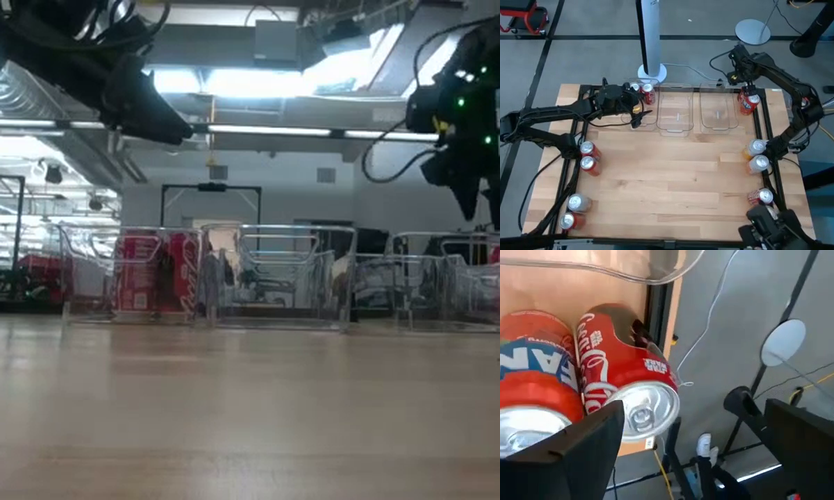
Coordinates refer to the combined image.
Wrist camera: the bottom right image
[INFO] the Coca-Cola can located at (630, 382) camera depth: 0.4 ft
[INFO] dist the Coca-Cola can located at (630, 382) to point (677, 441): 6.2 ft
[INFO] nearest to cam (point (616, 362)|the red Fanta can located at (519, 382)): the red Fanta can located at (519, 382)
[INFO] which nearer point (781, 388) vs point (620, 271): point (620, 271)
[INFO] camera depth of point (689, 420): 6.0 ft
